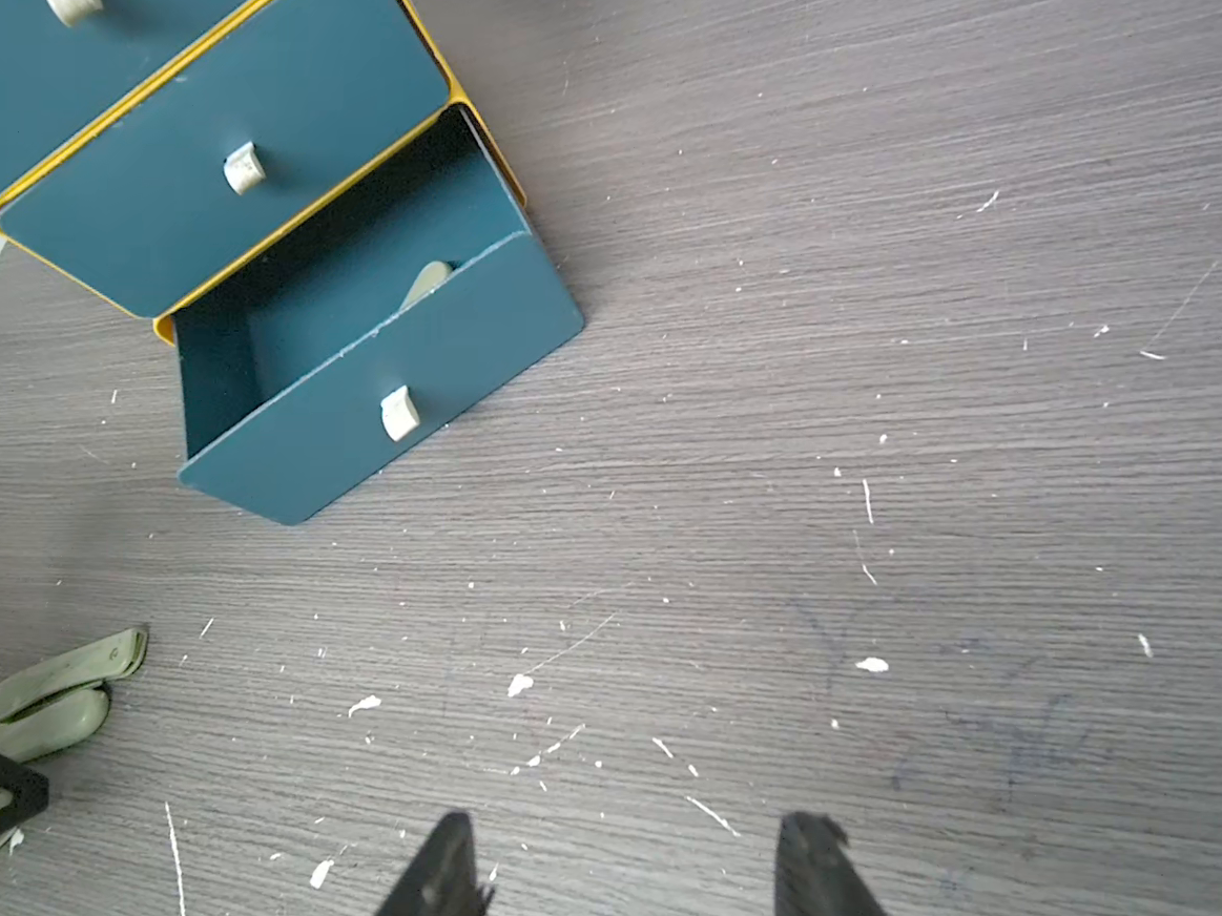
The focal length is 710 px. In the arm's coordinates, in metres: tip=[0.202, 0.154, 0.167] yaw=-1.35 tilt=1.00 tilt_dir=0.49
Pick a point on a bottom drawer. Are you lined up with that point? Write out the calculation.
Bottom drawer: pixel (297, 344)
Where the gripper would land if it went straight down: (839, 845)
Gap right in the picture ~ -0.280 m
Gap up in the picture ~ 0.239 m
Picture right, in the arm's axes = (cos(yaw), sin(yaw)) = (cos(-1.35), sin(-1.35)) = (0.219, -0.976)
Picture up, in the arm's axes = (-sin(yaw), cos(yaw)) = (0.976, 0.219)
Move = gap right * picture right + gap up * picture up = -0.280 * (0.219, -0.976) + 0.239 * (0.976, 0.219) = (0.172, 0.326) m
Target = tip + move = (0.202, 0.154) + (0.172, 0.326) = (0.374, 0.480) m
Length of the move = sqrt(0.172**2 + 0.326**2) = 0.369 m
Lined up (within 0.02 m)? 0.369 >= 0.02, so no
